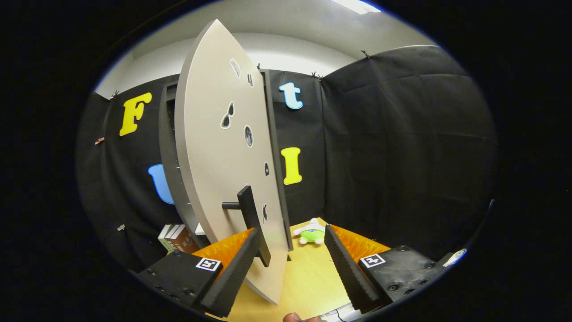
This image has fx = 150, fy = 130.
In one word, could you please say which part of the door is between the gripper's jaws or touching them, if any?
Handle

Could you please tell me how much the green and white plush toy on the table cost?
Sorry, the photo can't show that.

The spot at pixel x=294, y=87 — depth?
101.2 cm

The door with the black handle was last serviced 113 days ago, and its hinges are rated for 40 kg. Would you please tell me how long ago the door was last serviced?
113 days ago

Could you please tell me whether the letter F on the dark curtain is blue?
No, the letter F is yellow.

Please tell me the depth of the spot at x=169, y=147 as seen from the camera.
37.4 cm

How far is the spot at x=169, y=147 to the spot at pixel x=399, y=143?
109.0 cm

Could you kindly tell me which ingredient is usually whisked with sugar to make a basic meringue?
Egg whites

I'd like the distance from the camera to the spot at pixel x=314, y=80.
107.1 cm

